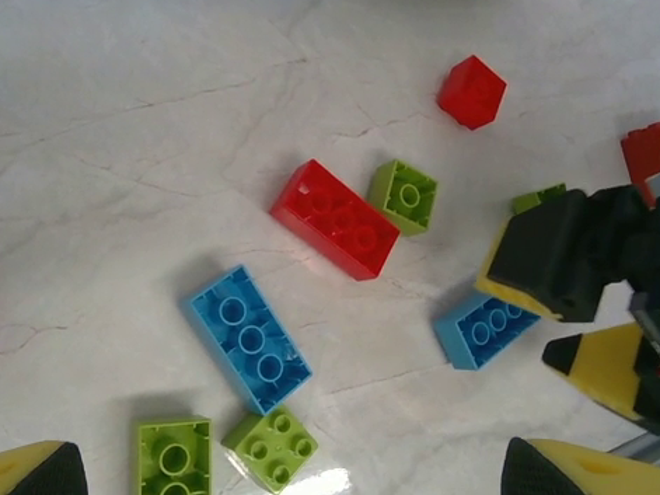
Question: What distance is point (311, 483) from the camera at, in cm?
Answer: The camera is 27.9 cm from point (311, 483).

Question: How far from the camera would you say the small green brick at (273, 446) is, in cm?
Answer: It's 25.2 cm away.

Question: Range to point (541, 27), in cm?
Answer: 42.8 cm.

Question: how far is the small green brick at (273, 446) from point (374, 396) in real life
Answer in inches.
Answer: 2.9 in

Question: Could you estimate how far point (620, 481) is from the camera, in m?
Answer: 0.073 m from the camera.

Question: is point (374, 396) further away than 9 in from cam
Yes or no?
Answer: Yes

